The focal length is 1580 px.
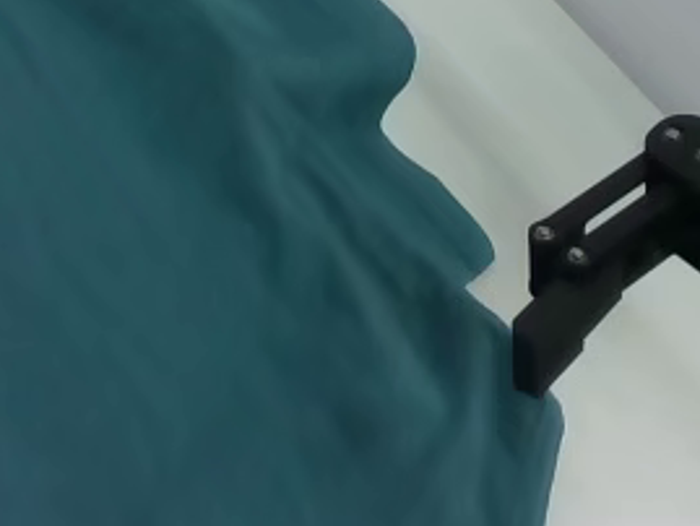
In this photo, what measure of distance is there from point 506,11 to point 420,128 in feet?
0.63

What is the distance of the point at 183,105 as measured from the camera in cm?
45.6

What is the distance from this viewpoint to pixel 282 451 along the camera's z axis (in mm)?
383

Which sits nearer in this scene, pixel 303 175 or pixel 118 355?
pixel 118 355

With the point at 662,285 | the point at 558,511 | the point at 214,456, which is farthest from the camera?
the point at 662,285

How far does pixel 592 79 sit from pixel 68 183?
1.416 ft

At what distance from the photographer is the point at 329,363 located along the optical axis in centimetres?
42.2

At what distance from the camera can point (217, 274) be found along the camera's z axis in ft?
1.36

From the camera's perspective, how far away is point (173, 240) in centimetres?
41.3

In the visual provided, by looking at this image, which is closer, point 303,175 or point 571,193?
point 303,175

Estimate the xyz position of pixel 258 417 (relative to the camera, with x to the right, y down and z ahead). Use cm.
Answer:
(-2.2, 3.8, 38.6)

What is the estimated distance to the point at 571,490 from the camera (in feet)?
1.55

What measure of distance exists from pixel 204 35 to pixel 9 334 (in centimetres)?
16.2

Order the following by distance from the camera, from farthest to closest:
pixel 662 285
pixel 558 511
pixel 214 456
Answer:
pixel 662 285
pixel 558 511
pixel 214 456

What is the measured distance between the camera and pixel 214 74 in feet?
1.55

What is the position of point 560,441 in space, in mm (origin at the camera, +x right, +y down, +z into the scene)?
(64, 54, 482)

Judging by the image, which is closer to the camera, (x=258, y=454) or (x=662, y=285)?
(x=258, y=454)

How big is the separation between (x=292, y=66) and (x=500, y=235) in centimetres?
10.8

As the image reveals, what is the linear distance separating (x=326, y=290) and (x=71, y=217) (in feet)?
0.28

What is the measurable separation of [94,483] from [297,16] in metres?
0.25

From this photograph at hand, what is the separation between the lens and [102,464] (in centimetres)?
33.8

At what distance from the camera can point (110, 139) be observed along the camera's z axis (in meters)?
0.42

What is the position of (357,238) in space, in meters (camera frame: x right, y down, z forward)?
(0.002, -0.007, 0.477)
